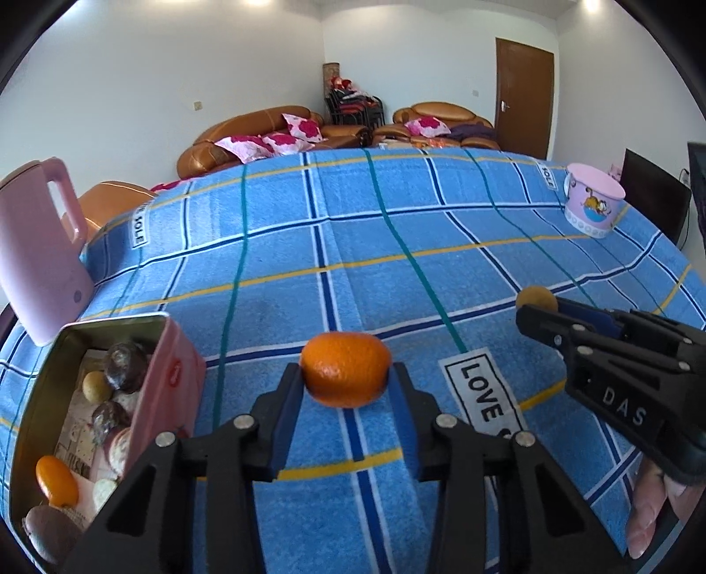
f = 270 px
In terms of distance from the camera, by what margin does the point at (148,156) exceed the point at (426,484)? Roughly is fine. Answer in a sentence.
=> Along the depth axis, the point at (148,156) lies beyond the point at (426,484) by 1444 millimetres.
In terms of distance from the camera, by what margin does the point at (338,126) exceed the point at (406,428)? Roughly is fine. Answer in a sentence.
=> Along the depth axis, the point at (338,126) lies beyond the point at (406,428) by 2880 millimetres.
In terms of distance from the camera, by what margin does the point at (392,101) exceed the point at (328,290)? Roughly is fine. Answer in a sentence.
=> Along the depth axis, the point at (392,101) lies beyond the point at (328,290) by 2962 millimetres.
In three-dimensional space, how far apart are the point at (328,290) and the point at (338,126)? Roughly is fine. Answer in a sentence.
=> The vector from the point at (328,290) to the point at (338,126) has a length of 3565 millimetres.
